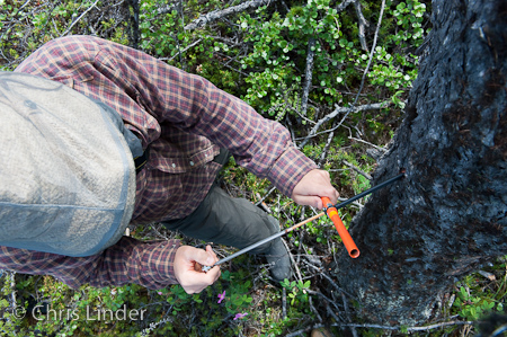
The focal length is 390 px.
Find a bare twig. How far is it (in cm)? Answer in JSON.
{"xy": [336, 114], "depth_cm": 145.6}
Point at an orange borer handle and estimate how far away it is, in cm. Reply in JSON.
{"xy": [340, 228], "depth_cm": 80.3}
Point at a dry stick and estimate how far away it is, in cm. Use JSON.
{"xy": [308, 74], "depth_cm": 144.7}
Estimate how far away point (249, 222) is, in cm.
129.4
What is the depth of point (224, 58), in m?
1.608
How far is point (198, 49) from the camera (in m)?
1.551
